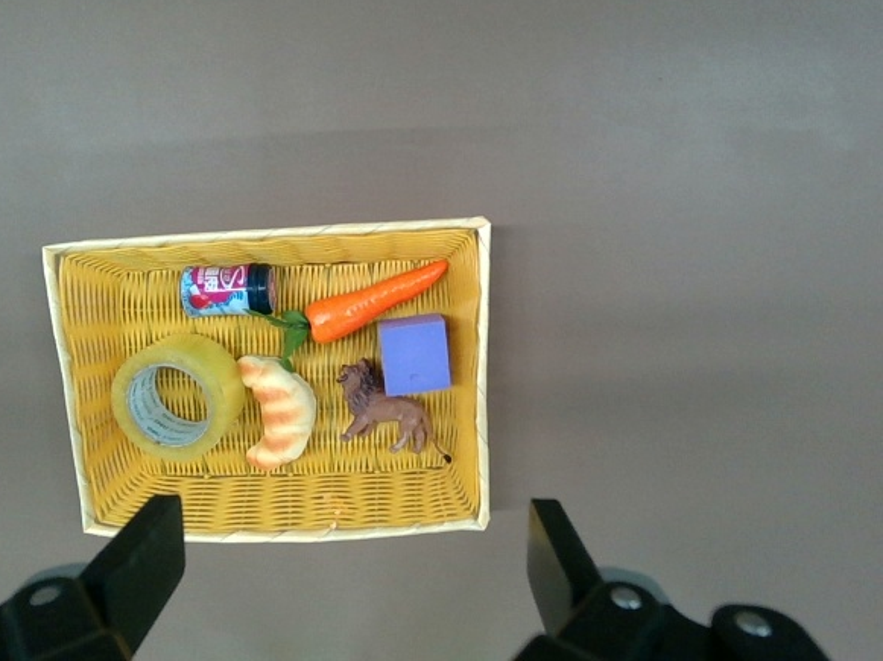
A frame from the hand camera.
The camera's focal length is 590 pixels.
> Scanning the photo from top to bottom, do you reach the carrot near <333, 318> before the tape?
yes
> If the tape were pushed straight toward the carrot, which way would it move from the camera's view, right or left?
right
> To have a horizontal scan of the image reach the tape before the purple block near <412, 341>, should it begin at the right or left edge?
left
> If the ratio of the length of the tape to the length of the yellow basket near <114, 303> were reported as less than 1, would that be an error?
no
